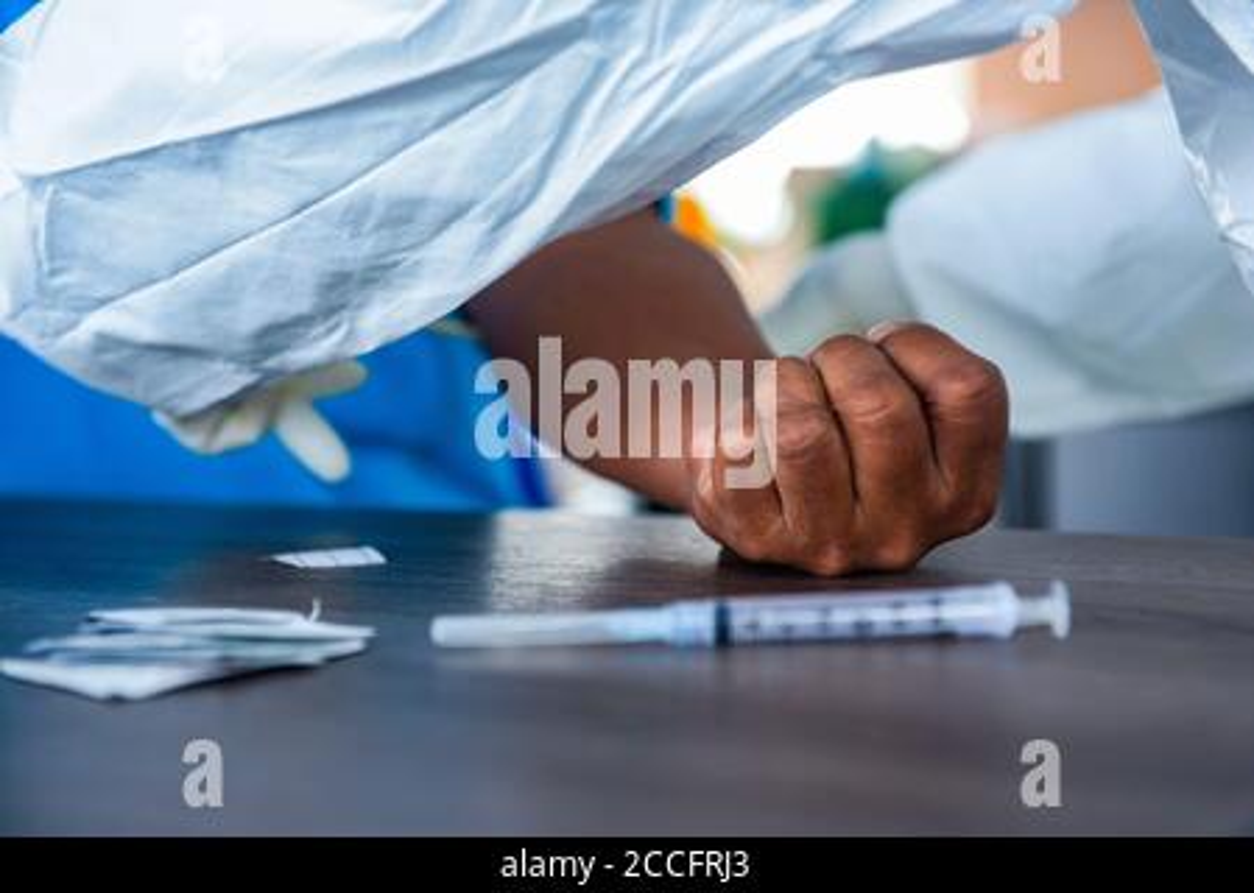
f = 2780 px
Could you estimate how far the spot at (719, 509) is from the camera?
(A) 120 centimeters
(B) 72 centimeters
B
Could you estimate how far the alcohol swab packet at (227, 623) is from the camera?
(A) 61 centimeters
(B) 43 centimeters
A
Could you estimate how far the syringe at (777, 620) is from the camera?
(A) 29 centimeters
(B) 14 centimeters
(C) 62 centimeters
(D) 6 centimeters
C
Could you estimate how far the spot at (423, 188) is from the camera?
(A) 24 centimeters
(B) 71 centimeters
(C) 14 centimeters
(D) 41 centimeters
B
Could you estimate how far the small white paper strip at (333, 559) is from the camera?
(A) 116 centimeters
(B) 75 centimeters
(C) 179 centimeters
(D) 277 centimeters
B
